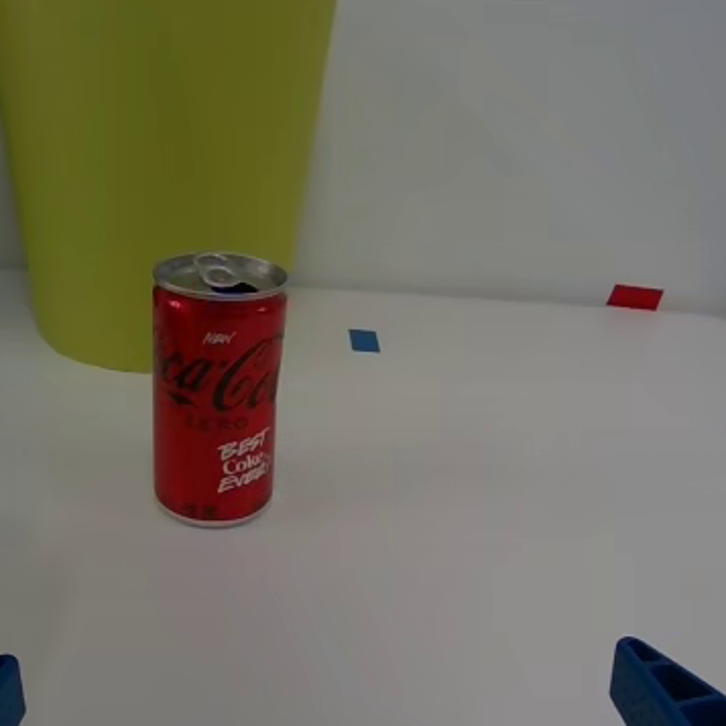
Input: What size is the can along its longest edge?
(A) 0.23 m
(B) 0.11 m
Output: B
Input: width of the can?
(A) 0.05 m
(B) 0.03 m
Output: A
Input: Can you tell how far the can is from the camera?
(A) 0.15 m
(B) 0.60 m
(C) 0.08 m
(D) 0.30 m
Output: D
